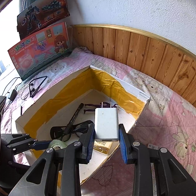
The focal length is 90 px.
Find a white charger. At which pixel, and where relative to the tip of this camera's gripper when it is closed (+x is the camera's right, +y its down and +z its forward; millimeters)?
(106, 125), offset (-2, -9, -18)

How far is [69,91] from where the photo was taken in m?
0.30

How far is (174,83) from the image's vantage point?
0.34 m

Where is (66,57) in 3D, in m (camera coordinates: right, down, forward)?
(-0.248, -0.314, 0.636)

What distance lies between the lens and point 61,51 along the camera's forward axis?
2.171 feet

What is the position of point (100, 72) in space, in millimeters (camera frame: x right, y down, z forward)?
(7, -81, 283)

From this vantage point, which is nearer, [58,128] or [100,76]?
[58,128]

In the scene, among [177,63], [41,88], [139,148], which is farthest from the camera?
[41,88]

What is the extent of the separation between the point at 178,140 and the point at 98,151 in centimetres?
28.7

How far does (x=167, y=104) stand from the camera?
1.031ft

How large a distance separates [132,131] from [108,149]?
0.334ft

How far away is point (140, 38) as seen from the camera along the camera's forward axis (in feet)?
1.13

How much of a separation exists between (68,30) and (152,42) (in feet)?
2.05

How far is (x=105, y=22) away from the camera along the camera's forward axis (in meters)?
0.41

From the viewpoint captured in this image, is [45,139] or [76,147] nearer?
[76,147]

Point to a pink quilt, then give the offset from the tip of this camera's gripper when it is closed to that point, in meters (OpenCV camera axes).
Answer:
(182, 120), offset (0.333, 0.049, 0.131)

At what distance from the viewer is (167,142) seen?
8.66 inches

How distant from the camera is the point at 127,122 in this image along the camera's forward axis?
28.6 centimetres
